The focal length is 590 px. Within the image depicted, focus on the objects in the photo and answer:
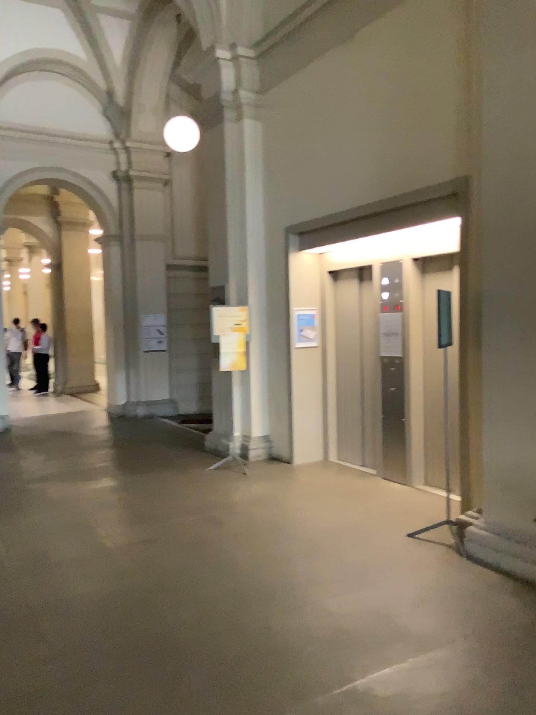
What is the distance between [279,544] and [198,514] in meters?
0.93

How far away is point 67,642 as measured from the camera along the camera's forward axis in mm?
2990

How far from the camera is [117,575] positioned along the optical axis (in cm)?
376

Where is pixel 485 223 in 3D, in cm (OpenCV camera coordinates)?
(143, -83, 387)

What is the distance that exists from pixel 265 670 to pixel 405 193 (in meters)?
3.70

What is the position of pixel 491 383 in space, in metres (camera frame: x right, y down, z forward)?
(1.46, 0.21, 3.86)

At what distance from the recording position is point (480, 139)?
12.8 feet

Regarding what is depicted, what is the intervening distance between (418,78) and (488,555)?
3.72 meters

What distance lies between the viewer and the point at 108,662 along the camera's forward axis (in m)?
2.81

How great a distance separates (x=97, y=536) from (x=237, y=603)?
1.54 m

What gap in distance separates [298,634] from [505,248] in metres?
2.56

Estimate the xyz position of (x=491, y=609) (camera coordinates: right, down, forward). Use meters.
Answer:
(1.23, 1.42, 3.24)

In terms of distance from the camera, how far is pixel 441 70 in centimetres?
468

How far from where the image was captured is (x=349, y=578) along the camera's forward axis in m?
3.66

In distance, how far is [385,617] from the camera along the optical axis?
3.17m

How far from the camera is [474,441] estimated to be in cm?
409

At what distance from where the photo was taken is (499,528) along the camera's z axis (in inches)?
149
